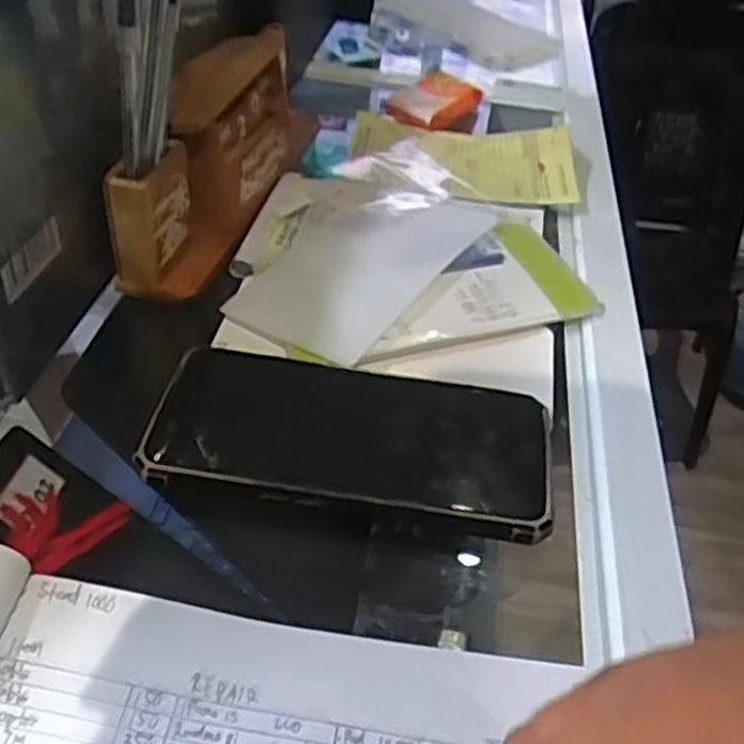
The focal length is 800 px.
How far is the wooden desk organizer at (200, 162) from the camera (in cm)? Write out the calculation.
Edge pixels: (286, 45), (117, 284)
Actual span ≈ 17.2 cm
Span in the image = √((286 - 117)² + (284 - 45)²) = 293 px
Depth = focal length · actual span / span in the image = 800 · 17.2 / 293 = 47.0 cm
